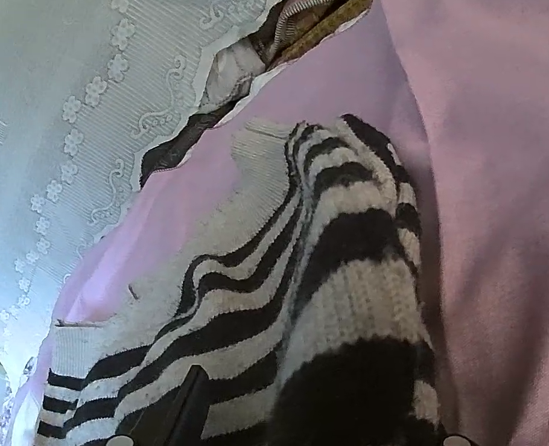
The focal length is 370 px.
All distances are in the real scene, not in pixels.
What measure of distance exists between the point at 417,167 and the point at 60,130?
0.623m

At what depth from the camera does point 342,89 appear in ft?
0.707

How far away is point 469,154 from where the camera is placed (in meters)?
0.115

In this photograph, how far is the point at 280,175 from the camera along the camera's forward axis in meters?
0.194

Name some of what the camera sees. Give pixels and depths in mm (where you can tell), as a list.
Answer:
- sweater [336, 352]: 65 mm
- lace [17, 50]

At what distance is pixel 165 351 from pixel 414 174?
14.3 cm

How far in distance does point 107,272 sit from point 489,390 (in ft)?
1.544

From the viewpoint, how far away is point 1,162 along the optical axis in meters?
0.597

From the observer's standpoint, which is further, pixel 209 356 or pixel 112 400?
pixel 112 400

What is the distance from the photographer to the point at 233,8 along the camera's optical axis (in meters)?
0.404

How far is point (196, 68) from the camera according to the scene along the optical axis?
477mm

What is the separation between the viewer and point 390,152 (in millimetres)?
135

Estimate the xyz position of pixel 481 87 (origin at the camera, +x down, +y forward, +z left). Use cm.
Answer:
(-5.8, 12.7, -8.1)

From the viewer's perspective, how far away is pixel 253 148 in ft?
0.688

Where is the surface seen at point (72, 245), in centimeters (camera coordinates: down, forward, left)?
(3.6, 72.5, 43.9)

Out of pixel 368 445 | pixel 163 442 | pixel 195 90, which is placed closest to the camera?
pixel 368 445

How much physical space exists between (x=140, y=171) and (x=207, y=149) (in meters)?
0.311

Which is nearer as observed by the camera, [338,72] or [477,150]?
[477,150]
